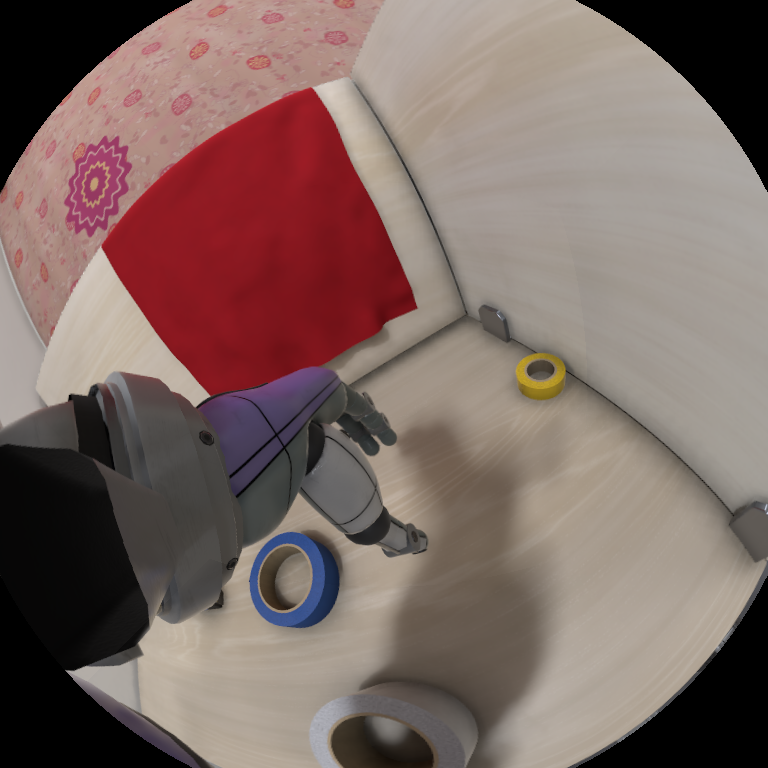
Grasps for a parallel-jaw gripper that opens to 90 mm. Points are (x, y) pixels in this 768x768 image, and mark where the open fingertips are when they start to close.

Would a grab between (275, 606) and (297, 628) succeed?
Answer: No

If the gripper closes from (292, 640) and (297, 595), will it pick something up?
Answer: Yes

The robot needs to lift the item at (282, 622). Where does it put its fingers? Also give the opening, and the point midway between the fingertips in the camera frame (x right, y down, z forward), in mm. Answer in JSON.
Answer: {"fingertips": [[282, 633], [290, 601]], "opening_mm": 41, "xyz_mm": [-103, 246, 179]}

